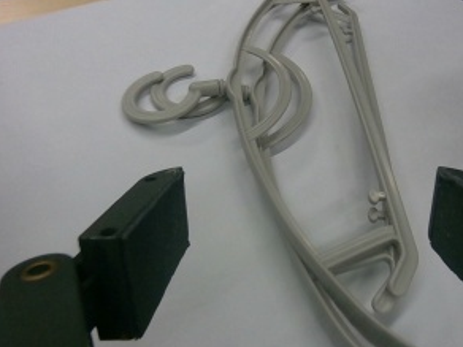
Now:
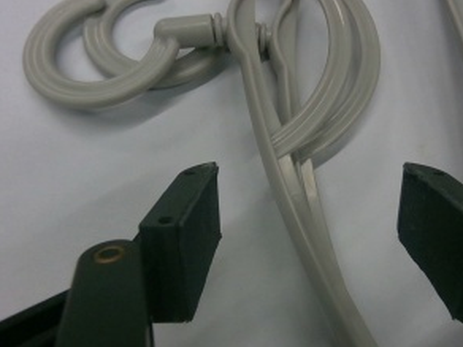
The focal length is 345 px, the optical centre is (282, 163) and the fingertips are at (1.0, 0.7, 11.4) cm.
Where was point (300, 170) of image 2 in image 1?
[262, 152]
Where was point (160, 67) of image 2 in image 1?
[189, 105]
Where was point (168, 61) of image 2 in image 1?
[194, 102]
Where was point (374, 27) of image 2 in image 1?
[310, 86]
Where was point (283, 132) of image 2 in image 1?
[252, 129]
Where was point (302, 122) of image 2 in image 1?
[263, 124]
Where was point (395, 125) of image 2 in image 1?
[322, 135]
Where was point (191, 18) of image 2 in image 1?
[207, 81]
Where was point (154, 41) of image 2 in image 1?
[188, 93]
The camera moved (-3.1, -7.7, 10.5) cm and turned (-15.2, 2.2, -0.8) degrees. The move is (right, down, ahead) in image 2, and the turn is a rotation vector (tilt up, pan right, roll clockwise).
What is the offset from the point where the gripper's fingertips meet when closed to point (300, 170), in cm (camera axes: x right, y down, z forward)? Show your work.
Match in image 1: (262, 152)
Lens distortion: small
With the camera's turn undone = (262, 152) rotated by (15.2, -2.2, 0.8) degrees = (248, 57)
Parallax in y = 57 - 170 = -113 px
Pixels from centre = 57 - 163 = -106 px
Depth = (focal length * move down - pixels from centre * move ahead) / parallax = (345 * (-7.7) - (-106) * 10.5) / (-113) = (-2656.5 - (-1113)) / (-113) = -1543.5 / (-113) = 13.7 cm
Right of the camera = (x - centre x) * depth / focal length = (300 - 282) * 13.7 / 345 = 0.7 cm
Down from the camera = (y - centre y) * depth / focal length = (170 - 163) * 13.7 / 345 = 0.3 cm
From the fingertips = (right, down, depth) - fingertips = (0.7, 0.3, 13.7) - (1.0, 0.7, 11.4) = (-0.3, -0.4, 2.3) cm
Between the fingers? no
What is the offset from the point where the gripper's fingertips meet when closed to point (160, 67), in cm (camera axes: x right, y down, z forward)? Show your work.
Match in image 1: (189, 105)
Lens distortion: small
With the camera's turn undone = (189, 105) rotated by (15.2, -2.2, 0.8) degrees = (167, 1)
Parallax in y = 1 - 67 = -66 px
Pixels from centre = 1 - 163 = -162 px
Depth = (focal length * move down - pixels from centre * move ahead) / parallax = (345 * (-7.7) - (-162) * 10.5) / (-66) = (-2656.5 - (-1701)) / (-66) = -955.5 / (-66) = 14.5 cm
Right of the camera = (x - centre x) * depth / focal length = (160 - 282) * 14.5 / 345 = -5.1 cm
Down from the camera = (y - centre y) * depth / focal length = (67 - 163) * 14.5 / 345 = -4.0 cm
From the fingertips = (right, down, depth) - fingertips = (-5.1, -4.0, 14.5) - (1.0, 0.7, 11.4) = (-6.1, -4.7, 3.1) cm
Between the fingers? no
